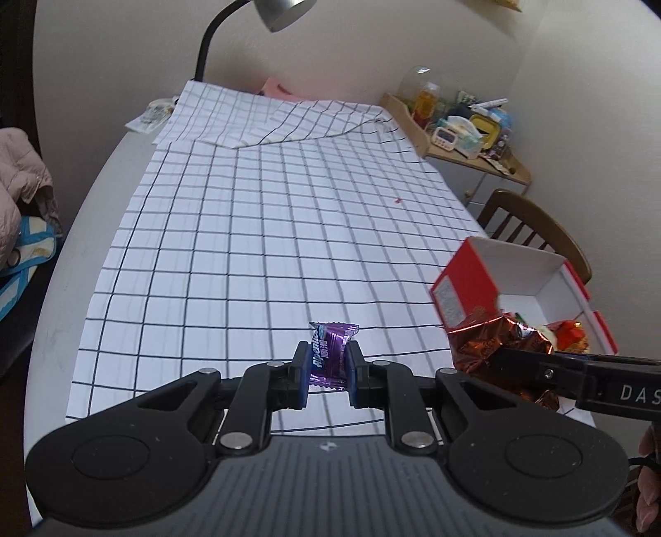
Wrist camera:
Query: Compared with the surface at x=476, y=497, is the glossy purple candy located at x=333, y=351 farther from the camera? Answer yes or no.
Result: Yes
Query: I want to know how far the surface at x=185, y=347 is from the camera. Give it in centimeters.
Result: 29.3
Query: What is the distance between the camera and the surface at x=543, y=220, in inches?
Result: 33.1
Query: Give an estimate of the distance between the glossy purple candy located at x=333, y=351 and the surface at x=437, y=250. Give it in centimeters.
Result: 43.9
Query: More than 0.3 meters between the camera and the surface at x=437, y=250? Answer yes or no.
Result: Yes
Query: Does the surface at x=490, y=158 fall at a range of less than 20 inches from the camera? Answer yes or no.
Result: No
